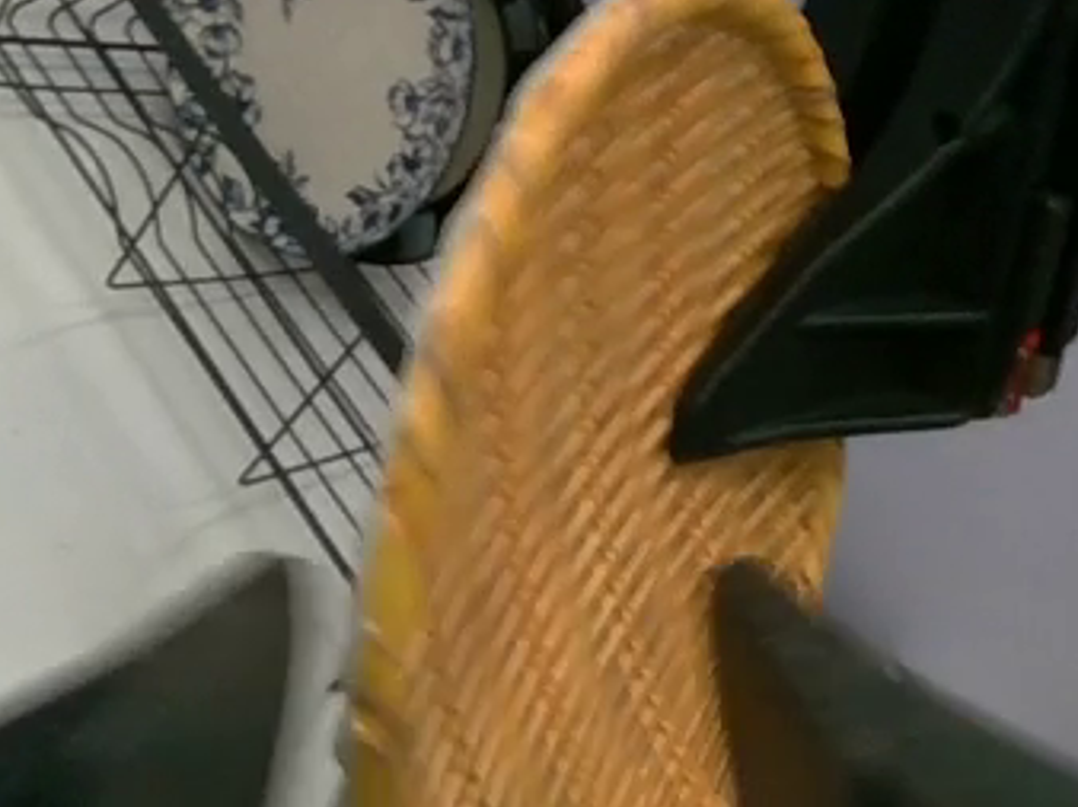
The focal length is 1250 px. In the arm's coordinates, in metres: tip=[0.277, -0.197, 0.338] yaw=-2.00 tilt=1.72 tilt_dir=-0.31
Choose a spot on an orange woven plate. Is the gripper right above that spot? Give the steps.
Orange woven plate: at (537, 802)
Where the gripper would land: (444, 619)
Offset right in the image ≈ 0.037 m
Offset up in the image ≈ 0.005 m, ignoring height (the point only appears below the landing spot because of the viewpoint)
Image right, in the arm's axes = (cos(yaw), sin(yaw)) = (cos(-2.00), sin(-2.00)) = (-0.416, -0.909)
Image up, in the arm's axes = (-sin(yaw), cos(yaw)) = (0.909, -0.416)
Move = offset right × image right + offset up × image up = 0.037 × (-0.416, -0.909) + 0.005 × (0.909, -0.416) = (-0.011, -0.036) m
Goal = tip + move = (0.277, -0.197) + (-0.011, -0.036) = (0.266, -0.233) m
Length of the move = √((-0.011)² + (-0.036)²) = 0.038 m
Lined up (within 0.02 m)? 0.038 ≥ 0.02, so no
